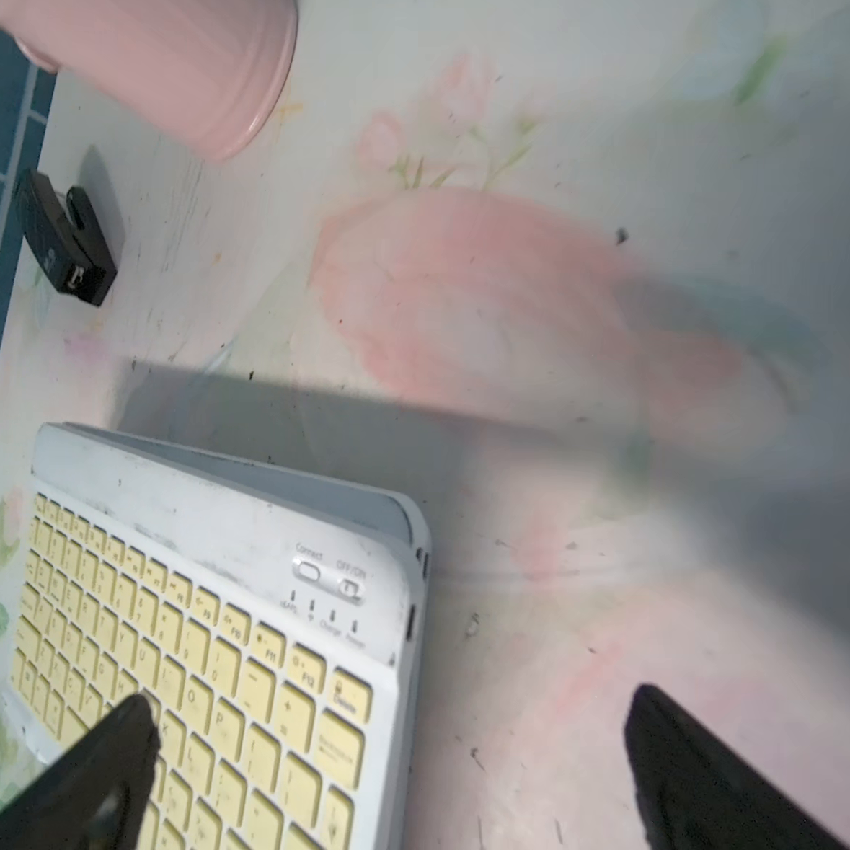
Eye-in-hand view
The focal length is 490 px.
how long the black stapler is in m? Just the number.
0.098
